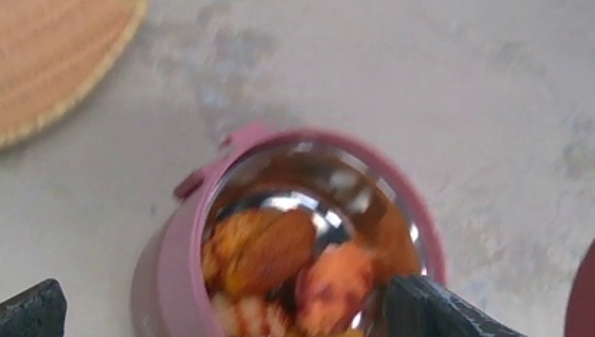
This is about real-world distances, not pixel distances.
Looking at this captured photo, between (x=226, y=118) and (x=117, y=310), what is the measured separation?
0.579 feet

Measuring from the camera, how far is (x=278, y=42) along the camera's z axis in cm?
55.7

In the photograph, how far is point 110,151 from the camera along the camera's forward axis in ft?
1.485

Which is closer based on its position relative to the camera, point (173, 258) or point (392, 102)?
point (173, 258)

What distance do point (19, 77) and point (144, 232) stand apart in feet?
0.461

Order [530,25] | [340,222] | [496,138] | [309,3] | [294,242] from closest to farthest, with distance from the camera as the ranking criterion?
1. [294,242]
2. [340,222]
3. [309,3]
4. [496,138]
5. [530,25]

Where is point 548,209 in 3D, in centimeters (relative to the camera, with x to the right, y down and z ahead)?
(25.3, 4.2, 64.1)

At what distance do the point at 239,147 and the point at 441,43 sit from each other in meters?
0.400

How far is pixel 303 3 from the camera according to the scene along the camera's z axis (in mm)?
585

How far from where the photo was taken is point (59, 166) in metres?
0.432

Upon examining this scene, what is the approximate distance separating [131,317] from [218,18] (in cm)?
26.4

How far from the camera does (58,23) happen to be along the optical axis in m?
0.449

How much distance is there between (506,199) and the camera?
24.35 inches

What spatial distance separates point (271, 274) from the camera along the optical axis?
0.333 meters

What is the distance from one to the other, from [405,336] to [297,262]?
0.207m

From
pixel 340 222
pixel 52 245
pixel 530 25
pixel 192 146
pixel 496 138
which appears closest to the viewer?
pixel 340 222

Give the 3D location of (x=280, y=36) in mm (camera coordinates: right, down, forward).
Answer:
(-17, -118, 560)

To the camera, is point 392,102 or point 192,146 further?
point 392,102

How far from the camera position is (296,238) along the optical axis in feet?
1.124

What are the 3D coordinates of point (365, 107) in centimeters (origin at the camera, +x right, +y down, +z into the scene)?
(6.1, -5.6, 57.8)

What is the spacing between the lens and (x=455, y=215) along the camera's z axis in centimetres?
58.3

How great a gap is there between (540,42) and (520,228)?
0.240m

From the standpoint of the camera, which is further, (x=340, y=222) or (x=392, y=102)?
(x=392, y=102)
